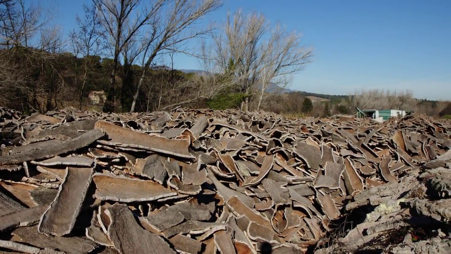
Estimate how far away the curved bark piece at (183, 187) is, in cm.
251.2
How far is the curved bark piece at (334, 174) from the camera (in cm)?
350.8
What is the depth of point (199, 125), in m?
4.238
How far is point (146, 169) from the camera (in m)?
2.570
